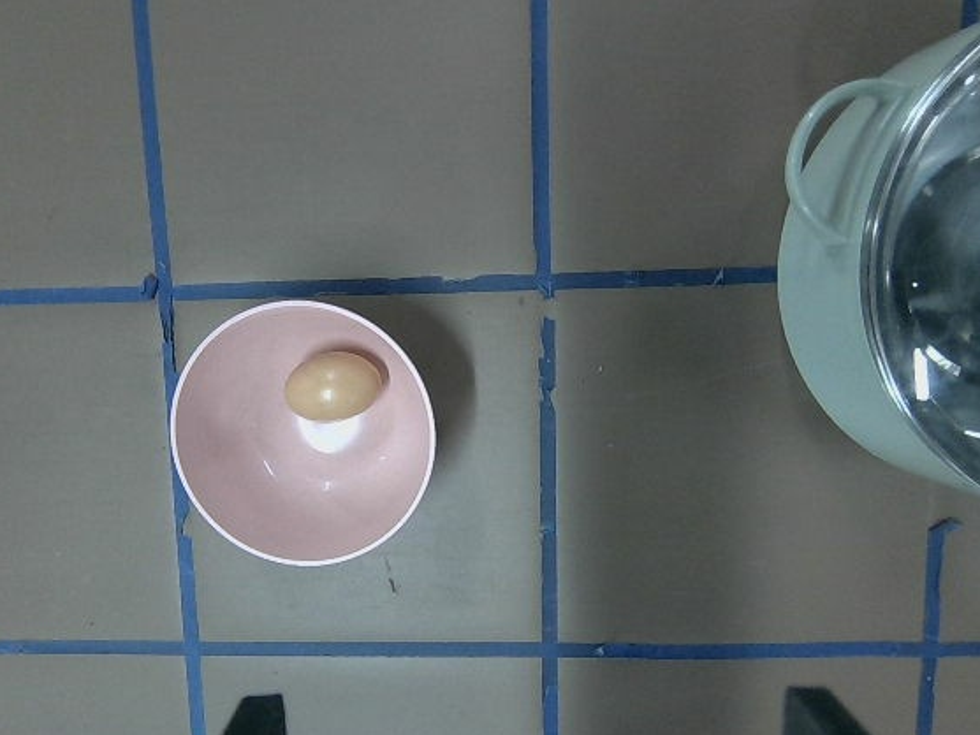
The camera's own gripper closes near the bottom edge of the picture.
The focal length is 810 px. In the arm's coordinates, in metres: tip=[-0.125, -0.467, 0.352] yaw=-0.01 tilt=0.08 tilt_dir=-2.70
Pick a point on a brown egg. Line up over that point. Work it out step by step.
Brown egg: pixel (333, 385)
Going straight down, the gripper lands at: (527, 432)
Offset right in the image ≈ -0.115 m
Offset up in the image ≈ 0.033 m
Image right, in the arm's axes = (cos(yaw), sin(yaw)) = (cos(-0.01), sin(-0.01)) = (1.000, -0.010)
Image up, in the arm's axes = (-sin(yaw), cos(yaw)) = (0.010, 1.000)
Move = offset right × image right + offset up × image up = -0.115 × (1.000, -0.010) + 0.033 × (0.010, 1.000) = (-0.115, 0.034) m
New position = tip + move = (-0.125, -0.467) + (-0.115, 0.034) = (-0.240, -0.433) m
Distance to move = √((-0.115)² + 0.034²) = 0.120 m
Lined up before moving (within 0.02 m)? 0.120 ≥ 0.02, so no
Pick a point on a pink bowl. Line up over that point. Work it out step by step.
Pink bowl: pixel (303, 507)
Going straight down, the gripper lands at: (527, 432)
Offset right in the image ≈ -0.138 m
Offset up in the image ≈ -0.042 m
Image right, in the arm's axes = (cos(yaw), sin(yaw)) = (cos(-0.01), sin(-0.01)) = (1.000, -0.010)
Image up, in the arm's axes = (-sin(yaw), cos(yaw)) = (0.010, 1.000)
Move = offset right × image right + offset up × image up = -0.138 × (1.000, -0.010) + (-0.042) × (0.010, 1.000) = (-0.138, -0.041) m
New position = tip + move = (-0.125, -0.467) + (-0.138, -0.041) = (-0.263, -0.508) m
Distance to move = √((-0.138)² + (-0.041)²) = 0.144 m
Lined up before moving (within 0.02 m)? 0.144 ≥ 0.02, so no
